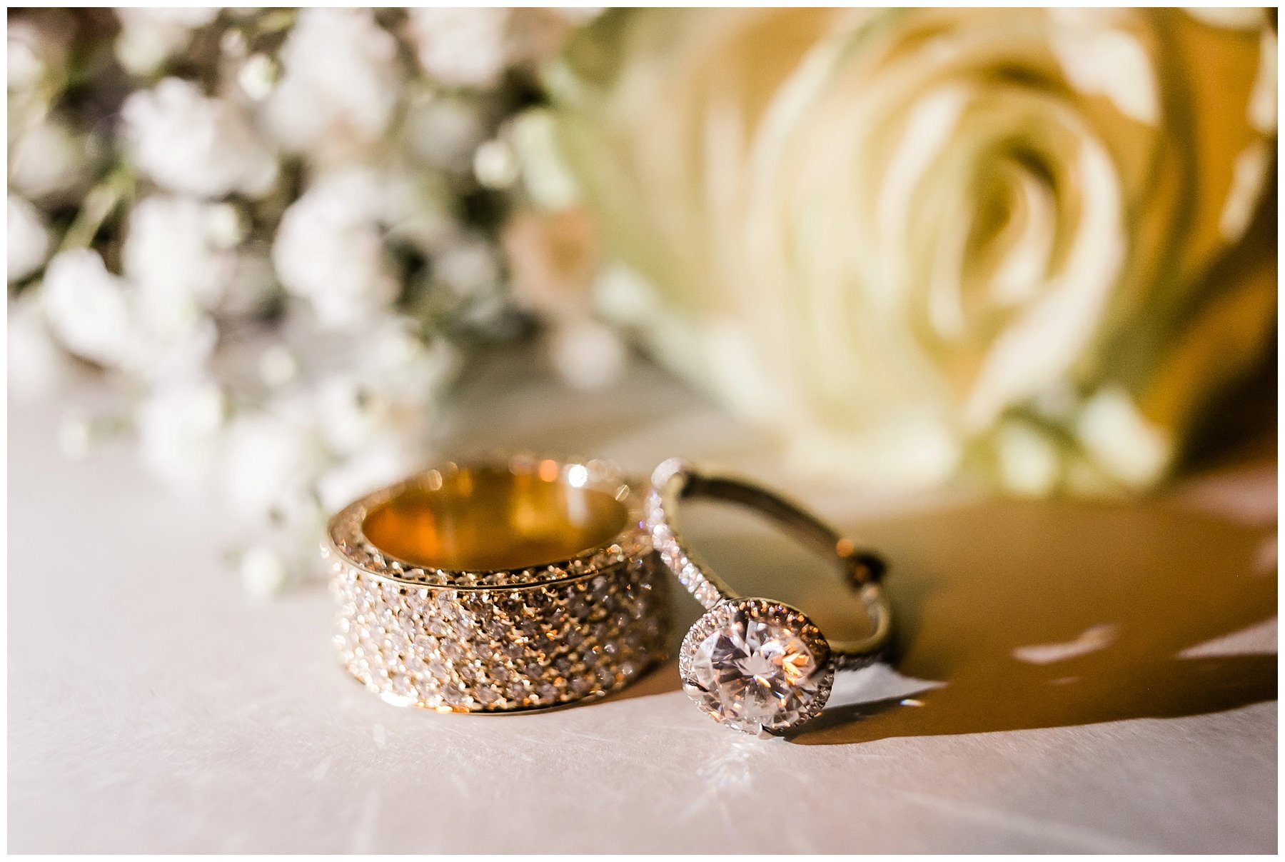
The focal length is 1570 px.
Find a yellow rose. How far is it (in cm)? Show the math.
Location: (939, 225)
Edge pixels: (570, 163), (1273, 271)
Apparent size = sqrt((1273 - 570)^2 + (271 - 163)^2) = 711 px
Actual size ≈ 6.1 cm
Distance = focal length * actual size / apparent size = 1570 * 6.1 / 711 = 13.5 cm
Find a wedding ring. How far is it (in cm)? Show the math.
Location: (497, 586)
Edge pixels: (333, 593), (667, 578)
Apparent size = sqrt((667 - 333)^2 + (593 - 578)^2) = 334 px
Actual size ≈ 2.3 cm
Distance = focal length * actual size / apparent size = 1570 * 2.3 / 334 = 10.8 cm
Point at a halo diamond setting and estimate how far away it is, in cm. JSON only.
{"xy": [757, 665], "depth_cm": 10.0}
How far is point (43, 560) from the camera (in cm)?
12.9
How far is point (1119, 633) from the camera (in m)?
0.112
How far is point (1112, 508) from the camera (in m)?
0.134
